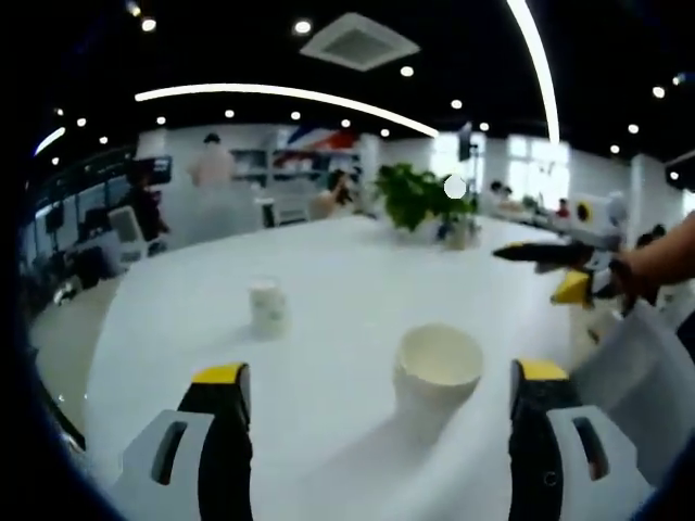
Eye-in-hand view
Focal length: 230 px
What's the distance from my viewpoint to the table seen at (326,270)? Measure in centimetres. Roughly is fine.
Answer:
59
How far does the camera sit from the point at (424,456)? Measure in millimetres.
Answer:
163
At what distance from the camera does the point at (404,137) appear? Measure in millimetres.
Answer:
5891
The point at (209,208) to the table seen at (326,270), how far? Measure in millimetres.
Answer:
730
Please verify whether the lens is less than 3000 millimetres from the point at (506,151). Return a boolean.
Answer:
False
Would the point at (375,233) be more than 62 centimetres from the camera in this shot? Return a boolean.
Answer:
True
